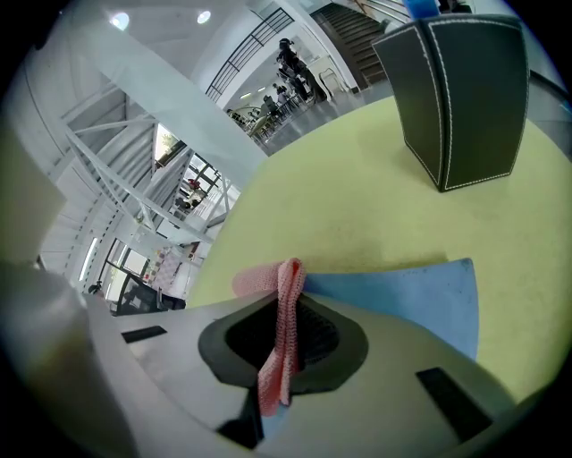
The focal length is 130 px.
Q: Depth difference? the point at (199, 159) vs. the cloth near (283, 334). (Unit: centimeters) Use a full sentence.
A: The distance from the camera to the point at (199, 159) minus the distance to the cloth near (283, 334) comes out to 519.1 cm.
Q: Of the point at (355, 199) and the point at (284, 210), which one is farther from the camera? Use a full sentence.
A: Of the point at (284, 210) and the point at (355, 199), the one with the larger depth is the point at (284, 210).
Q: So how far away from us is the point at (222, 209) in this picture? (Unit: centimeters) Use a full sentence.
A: Relative to the camera, the point at (222, 209) sits at a depth of 210.7 cm.
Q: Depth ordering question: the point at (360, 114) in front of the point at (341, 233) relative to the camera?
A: No.
